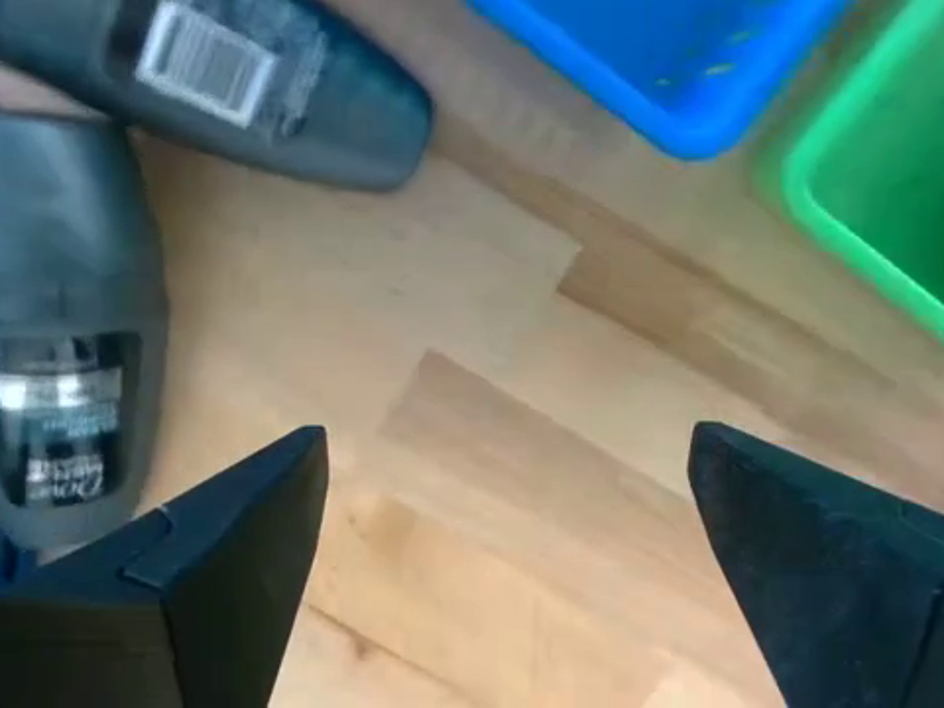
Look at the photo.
Prompt: If you covered the right half of this photo with your hand, would most of the grey oval container at pixel column 44, row 337 still be visible?
Response: yes

Prompt: To drag the green tray at pixel column 909, row 187 away from the centre of the photo, which way should it be pulled, left or right?
Response: right

Prompt: After the wrist spins the camera 180 degrees about its viewing axis, where does the barcode sticker at pixel column 221, row 79 appear, left or right?
Response: right

